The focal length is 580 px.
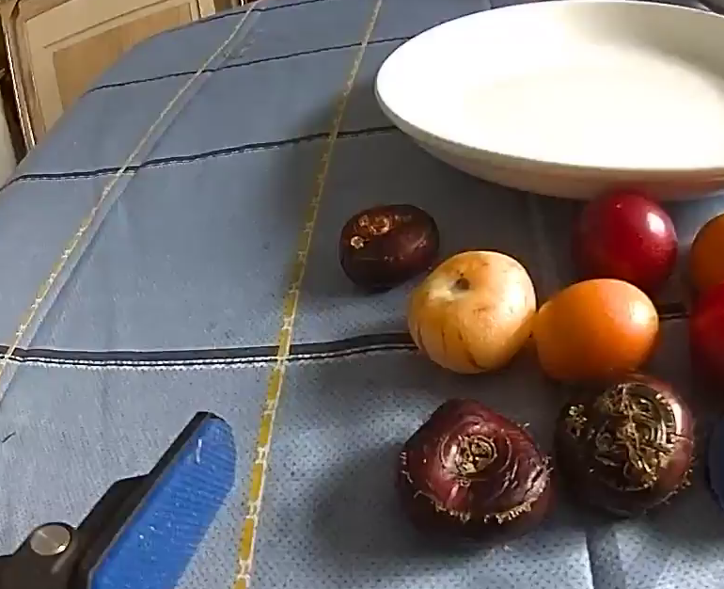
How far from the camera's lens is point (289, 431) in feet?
0.65

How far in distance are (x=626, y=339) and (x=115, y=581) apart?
0.489 feet

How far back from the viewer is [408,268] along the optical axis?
0.750 ft

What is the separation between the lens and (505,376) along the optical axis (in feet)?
0.63

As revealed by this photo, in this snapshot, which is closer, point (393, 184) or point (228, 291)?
point (228, 291)

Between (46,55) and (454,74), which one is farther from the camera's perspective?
(46,55)

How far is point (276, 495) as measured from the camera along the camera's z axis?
0.590 feet

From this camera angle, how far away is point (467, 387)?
0.19 metres

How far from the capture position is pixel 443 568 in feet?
0.49

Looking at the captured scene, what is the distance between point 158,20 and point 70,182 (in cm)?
93.4

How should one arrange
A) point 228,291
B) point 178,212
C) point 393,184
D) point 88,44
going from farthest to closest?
point 88,44, point 178,212, point 393,184, point 228,291

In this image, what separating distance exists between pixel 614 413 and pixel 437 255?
4.49 inches

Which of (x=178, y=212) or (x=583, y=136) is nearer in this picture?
(x=583, y=136)

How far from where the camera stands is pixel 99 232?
0.32 meters

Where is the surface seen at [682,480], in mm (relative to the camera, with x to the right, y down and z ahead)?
(85, 53, 134)

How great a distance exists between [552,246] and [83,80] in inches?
51.75

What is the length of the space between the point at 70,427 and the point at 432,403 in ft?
0.50

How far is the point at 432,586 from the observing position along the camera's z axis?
0.480 feet

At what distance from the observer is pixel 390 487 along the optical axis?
17.3 centimetres

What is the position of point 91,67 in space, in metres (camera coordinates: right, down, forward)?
(-0.658, -0.508, 1.181)

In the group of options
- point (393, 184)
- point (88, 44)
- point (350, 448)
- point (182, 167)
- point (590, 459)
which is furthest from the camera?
point (88, 44)

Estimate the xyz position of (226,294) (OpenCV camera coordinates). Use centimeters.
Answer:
(-6.2, 0.1, 25.8)

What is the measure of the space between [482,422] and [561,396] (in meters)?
0.04
